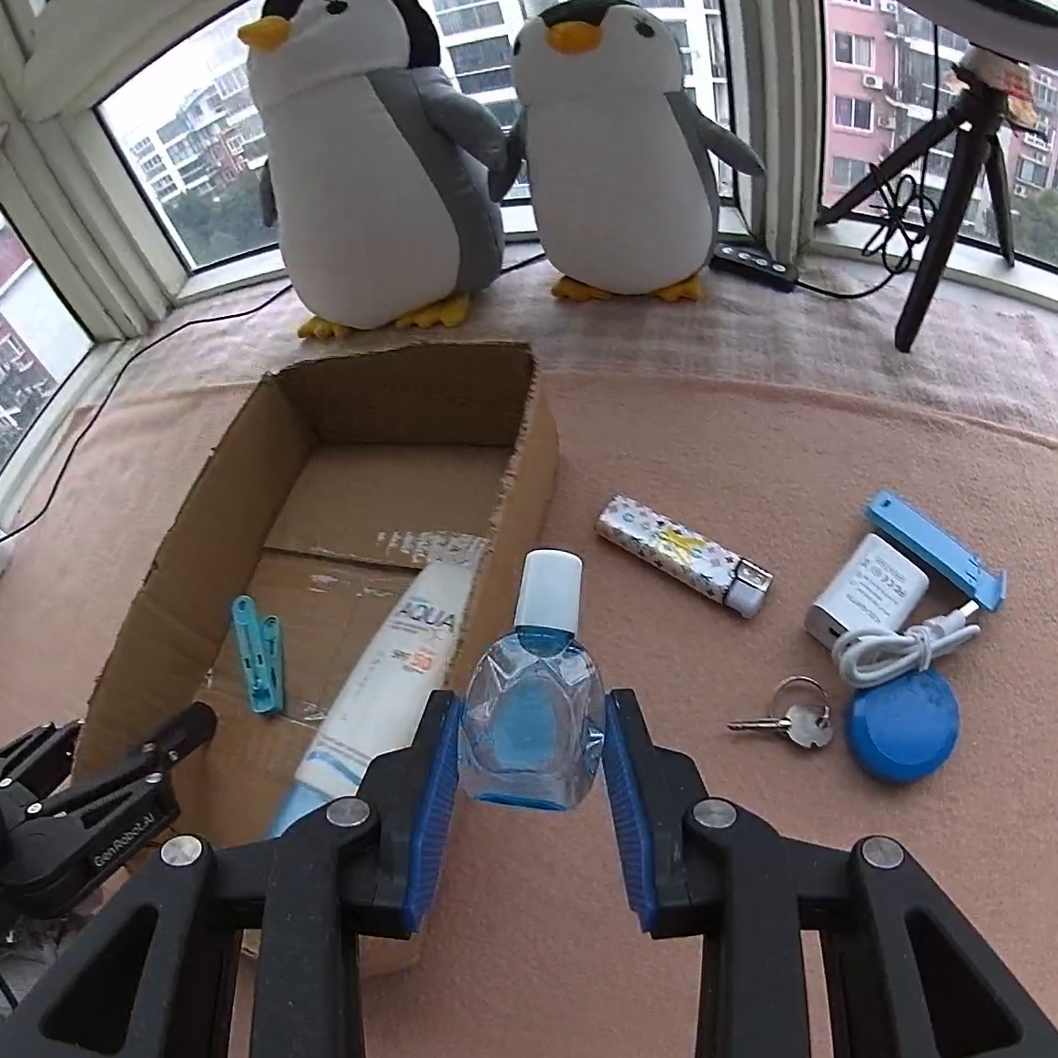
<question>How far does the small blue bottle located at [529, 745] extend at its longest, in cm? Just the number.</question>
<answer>5</answer>
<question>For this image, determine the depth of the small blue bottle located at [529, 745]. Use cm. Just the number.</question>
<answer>11</answer>
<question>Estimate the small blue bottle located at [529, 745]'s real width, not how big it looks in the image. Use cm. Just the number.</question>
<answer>3</answer>
